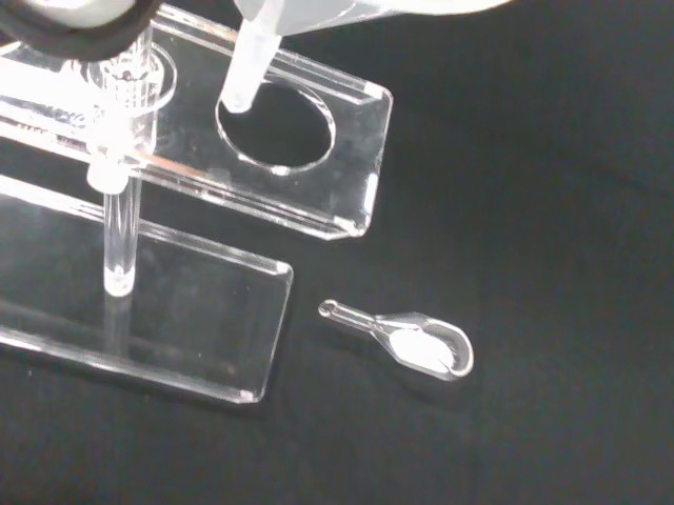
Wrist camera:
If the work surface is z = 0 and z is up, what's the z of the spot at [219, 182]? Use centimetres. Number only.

18.2

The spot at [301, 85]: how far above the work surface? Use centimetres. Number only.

19.0

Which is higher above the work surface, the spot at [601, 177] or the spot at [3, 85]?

spot at [3, 85]

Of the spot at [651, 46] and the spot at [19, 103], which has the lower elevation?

spot at [651, 46]

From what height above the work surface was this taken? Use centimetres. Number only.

37.2

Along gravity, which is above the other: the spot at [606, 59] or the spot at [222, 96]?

spot at [222, 96]

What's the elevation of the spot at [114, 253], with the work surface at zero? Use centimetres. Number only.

5.3

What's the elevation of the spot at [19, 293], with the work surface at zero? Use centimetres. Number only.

0.0

